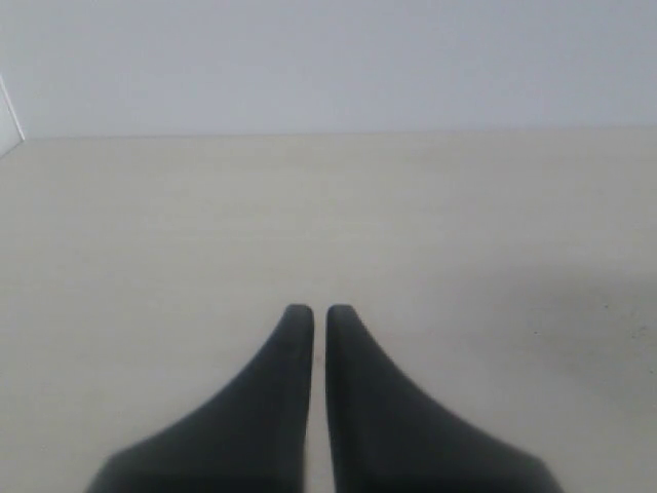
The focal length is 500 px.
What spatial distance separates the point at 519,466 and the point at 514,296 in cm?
36.9

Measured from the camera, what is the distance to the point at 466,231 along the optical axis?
0.478 metres

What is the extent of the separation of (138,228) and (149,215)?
26mm

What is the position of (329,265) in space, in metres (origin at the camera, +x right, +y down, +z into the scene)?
(0.002, 0.037, 0.444)

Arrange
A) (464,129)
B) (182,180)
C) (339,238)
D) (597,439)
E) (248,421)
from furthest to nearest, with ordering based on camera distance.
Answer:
(464,129) → (182,180) → (339,238) → (597,439) → (248,421)

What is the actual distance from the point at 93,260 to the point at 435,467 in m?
0.468

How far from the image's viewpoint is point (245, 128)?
0.682 m

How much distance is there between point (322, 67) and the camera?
24.89 inches

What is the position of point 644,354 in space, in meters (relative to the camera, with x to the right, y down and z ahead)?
(0.215, 0.089, 0.345)

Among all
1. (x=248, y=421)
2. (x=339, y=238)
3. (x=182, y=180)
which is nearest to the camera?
(x=248, y=421)

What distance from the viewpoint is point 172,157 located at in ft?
2.114

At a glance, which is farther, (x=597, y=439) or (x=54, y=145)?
(x=54, y=145)

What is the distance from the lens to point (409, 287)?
41.4cm

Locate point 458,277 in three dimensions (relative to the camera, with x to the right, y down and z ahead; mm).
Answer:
(110, 45, 421)

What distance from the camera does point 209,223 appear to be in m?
0.510

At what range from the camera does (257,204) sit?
537 mm

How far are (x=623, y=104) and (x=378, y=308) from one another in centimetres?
47.1

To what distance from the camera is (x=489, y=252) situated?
449mm

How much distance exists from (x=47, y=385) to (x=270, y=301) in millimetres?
163

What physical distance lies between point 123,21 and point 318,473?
553 mm

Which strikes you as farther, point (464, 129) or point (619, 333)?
point (464, 129)

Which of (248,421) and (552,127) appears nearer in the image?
(248,421)

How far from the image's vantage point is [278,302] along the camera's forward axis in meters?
0.406
